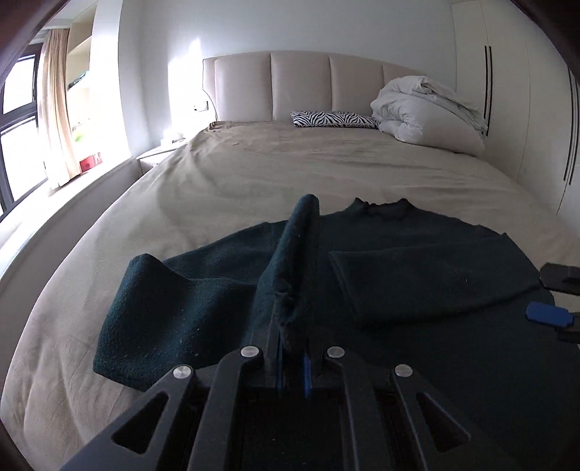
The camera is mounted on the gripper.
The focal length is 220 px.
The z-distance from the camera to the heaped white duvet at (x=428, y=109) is 806 millimeters.
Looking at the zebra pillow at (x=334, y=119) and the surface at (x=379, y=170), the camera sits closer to the surface at (x=379, y=170).
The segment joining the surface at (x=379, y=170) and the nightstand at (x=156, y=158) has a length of 1602 millimeters.
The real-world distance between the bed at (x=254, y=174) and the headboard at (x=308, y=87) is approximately 1349 millimeters.
